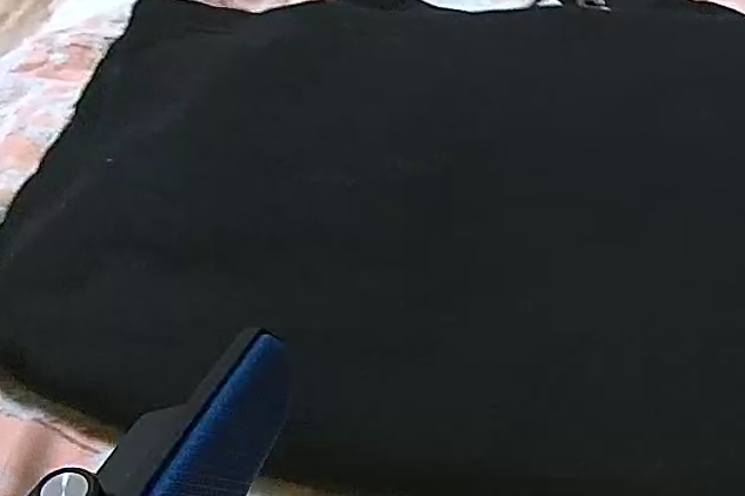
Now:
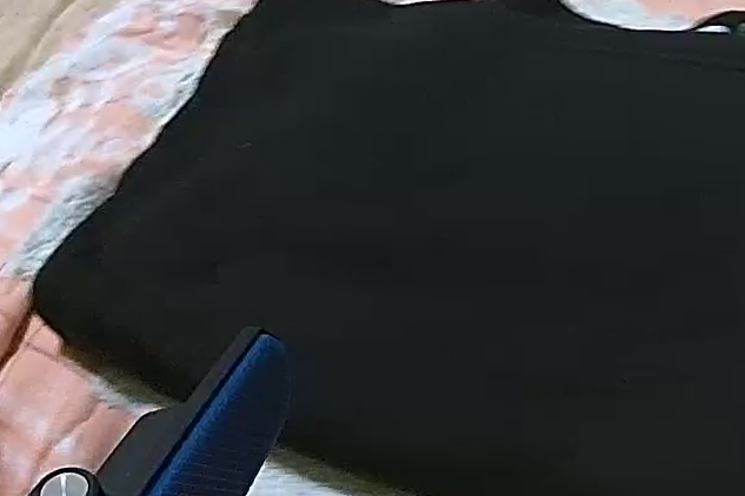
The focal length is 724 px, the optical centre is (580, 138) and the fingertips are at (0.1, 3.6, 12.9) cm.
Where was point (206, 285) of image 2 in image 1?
[79, 294]
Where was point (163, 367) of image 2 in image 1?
[45, 373]
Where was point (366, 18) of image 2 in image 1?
[228, 29]
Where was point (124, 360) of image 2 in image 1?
[14, 371]
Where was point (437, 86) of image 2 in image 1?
[283, 86]
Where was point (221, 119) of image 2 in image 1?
[95, 141]
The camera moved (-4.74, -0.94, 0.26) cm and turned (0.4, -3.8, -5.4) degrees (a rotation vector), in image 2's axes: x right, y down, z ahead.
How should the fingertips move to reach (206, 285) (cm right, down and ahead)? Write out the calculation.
In image 1: (79, 294)
Lens distortion: too large to triangulate
Estimated depth ≈ 23.7 cm
Right of the camera ≈ -13.8 cm
Down from the camera ≈ 5.4 cm
From the fingertips = (right, down, depth) − fingertips = (-13.8, 5.4, 23.7) − (0.1, 3.6, 12.9) = (-13.9, 1.8, 10.8) cm
Between the fingers? no
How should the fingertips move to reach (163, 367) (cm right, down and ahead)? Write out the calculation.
In image 1: (45, 373)
Lens distortion: too large to triangulate
Estimated depth ≈ 21.2 cm
Right of the camera ≈ -14.5 cm
Down from the camera ≈ 8.0 cm
From the fingertips = (right, down, depth) − fingertips = (-14.5, 8.0, 21.2) − (0.1, 3.6, 12.9) = (-14.6, 4.4, 8.3) cm
Between the fingers? no
